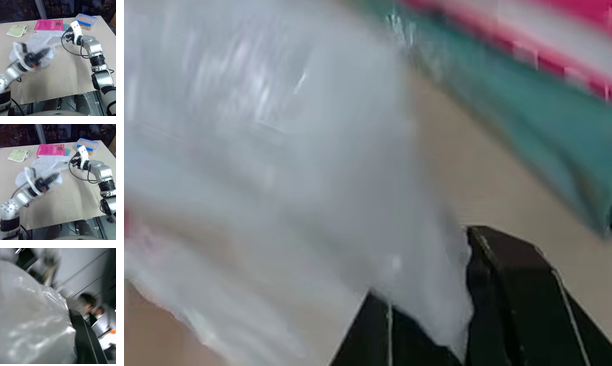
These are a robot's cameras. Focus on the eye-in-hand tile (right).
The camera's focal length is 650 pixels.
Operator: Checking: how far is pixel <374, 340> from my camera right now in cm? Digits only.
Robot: 6.6
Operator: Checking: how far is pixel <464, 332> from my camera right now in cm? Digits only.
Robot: 6.7
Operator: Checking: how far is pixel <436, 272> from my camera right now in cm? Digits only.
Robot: 7.1
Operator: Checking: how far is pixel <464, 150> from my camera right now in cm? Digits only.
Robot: 28.8
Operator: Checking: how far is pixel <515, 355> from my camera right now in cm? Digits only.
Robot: 6.4
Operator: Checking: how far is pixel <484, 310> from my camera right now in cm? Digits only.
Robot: 7.0
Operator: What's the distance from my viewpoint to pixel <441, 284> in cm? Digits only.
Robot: 7.0
